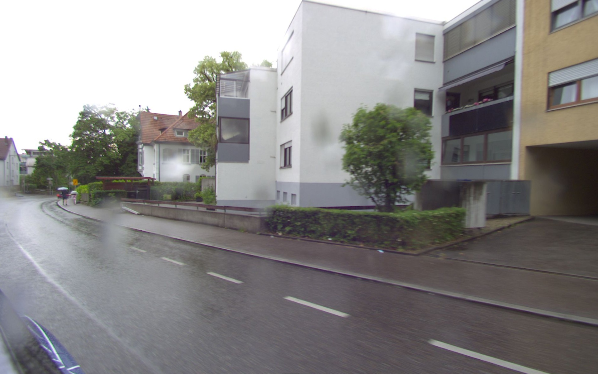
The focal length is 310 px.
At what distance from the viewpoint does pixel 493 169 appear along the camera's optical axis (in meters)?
13.6

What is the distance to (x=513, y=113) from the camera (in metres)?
12.6

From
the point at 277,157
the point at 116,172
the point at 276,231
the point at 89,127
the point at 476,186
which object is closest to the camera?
the point at 476,186

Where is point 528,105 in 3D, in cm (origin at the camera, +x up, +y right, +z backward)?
(305, 908, -1208)

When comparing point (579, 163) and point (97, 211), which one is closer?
point (579, 163)

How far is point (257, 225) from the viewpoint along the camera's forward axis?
388 inches

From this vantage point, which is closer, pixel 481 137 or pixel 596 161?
pixel 596 161

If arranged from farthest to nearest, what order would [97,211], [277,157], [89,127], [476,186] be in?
1. [89,127]
2. [97,211]
3. [277,157]
4. [476,186]

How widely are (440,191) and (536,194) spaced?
20.9 ft

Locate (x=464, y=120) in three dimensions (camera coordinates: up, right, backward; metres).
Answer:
(3.05, 8.20, -14.99)

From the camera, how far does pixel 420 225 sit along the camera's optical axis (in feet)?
23.2

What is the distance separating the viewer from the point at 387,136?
834cm

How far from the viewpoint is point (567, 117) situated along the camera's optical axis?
1077 centimetres

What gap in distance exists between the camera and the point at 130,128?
53354 millimetres

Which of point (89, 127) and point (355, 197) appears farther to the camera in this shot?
point (89, 127)

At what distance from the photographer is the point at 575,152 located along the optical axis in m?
12.8

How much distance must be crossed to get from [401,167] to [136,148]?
54162 mm

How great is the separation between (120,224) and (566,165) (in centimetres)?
1931

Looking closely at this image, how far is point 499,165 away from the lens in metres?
13.3

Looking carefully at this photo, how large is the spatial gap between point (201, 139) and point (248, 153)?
15.7 metres

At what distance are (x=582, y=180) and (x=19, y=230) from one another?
2322 centimetres

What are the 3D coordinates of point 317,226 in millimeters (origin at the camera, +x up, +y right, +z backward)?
(-1067, 646, -8529)

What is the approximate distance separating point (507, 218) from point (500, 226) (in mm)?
2206
